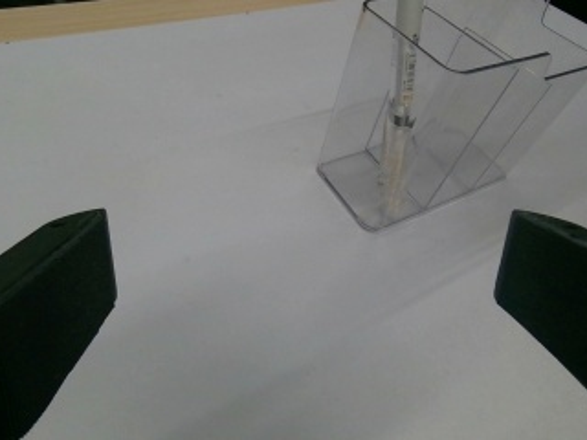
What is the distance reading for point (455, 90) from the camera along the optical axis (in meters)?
0.156

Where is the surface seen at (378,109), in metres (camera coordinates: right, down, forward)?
(0.040, -0.052, 0.188)

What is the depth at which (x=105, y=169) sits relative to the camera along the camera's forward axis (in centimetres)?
22.2

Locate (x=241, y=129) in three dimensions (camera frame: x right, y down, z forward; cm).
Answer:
(-3.5, -6.0, 26.3)

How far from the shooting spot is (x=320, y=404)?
16.5cm

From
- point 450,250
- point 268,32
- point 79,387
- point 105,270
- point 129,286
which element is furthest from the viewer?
point 268,32

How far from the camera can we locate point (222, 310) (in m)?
0.183

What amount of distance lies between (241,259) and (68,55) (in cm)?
21.1

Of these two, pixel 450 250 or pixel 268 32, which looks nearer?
pixel 450 250

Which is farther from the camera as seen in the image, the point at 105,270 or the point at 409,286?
the point at 409,286

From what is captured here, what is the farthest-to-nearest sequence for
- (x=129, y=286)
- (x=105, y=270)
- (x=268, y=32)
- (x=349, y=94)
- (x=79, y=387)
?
(x=268, y=32) → (x=349, y=94) → (x=129, y=286) → (x=79, y=387) → (x=105, y=270)

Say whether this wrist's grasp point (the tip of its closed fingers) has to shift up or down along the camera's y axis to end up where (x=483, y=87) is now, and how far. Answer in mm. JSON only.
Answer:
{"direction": "up", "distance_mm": 56}

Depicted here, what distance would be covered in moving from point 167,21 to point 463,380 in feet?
1.228

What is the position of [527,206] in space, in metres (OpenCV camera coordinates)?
(0.153, -0.009, 0.265)

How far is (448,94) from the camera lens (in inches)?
6.17

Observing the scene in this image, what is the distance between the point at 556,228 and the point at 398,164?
11.5cm

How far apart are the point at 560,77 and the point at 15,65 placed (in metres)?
0.331

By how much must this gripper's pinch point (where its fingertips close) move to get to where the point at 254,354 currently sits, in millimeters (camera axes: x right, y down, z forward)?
(-23, 57, 61)

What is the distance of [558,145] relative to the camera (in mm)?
315

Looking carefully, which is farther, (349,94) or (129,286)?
(349,94)

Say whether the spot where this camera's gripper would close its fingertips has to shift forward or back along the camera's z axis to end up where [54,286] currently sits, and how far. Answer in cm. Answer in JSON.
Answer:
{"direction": "back", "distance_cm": 4.5}

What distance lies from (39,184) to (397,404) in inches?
8.23

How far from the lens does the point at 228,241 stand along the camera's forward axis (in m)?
0.207

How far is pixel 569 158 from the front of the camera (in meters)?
0.307

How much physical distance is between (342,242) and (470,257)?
0.246 ft

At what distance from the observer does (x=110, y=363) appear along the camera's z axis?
0.524 ft

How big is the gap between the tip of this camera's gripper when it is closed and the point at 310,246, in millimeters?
103
